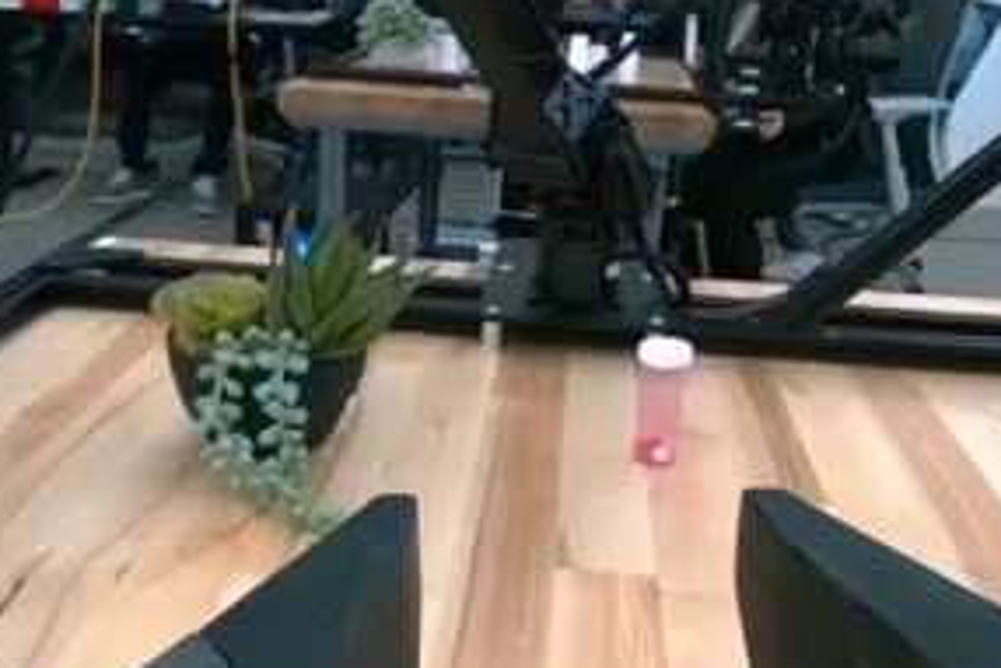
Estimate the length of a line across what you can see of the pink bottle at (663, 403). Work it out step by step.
Actual size ≈ 6.8 cm
Endpoints: (661, 467), (667, 338)
Size in pixels = √((667 − 661)² + (467 − 338)²) = 129 px
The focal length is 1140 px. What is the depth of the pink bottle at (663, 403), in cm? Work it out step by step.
Distance = focal length × actual size ÷ size in pixels = 1140 × 6.8 ÷ 129 = 60.1 cm
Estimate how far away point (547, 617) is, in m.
0.448
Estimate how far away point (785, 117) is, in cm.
247.8
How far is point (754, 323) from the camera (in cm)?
76.7
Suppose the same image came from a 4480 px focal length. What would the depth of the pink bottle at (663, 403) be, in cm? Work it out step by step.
Distance = focal length × actual size ÷ size in pixels = 4480 × 6.8 ÷ 129 = 236.2 cm
